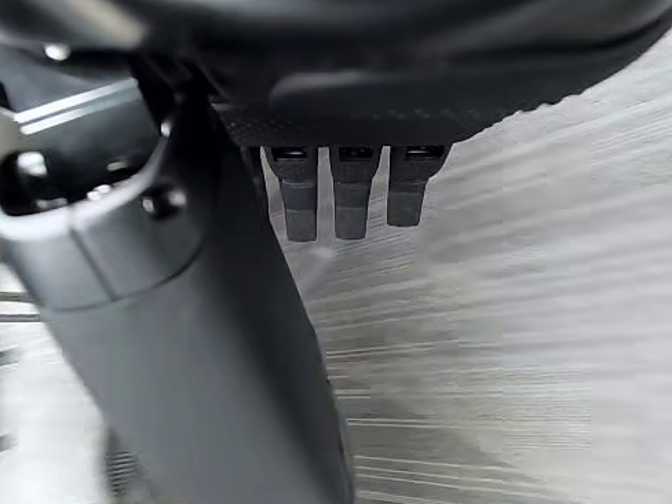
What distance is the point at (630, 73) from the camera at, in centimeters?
55.5cm.

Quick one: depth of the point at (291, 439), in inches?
2.6in.

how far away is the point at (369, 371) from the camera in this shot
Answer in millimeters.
713mm.

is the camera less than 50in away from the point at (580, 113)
Yes.

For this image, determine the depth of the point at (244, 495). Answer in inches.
2.7in.

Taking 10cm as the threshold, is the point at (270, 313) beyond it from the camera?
No.

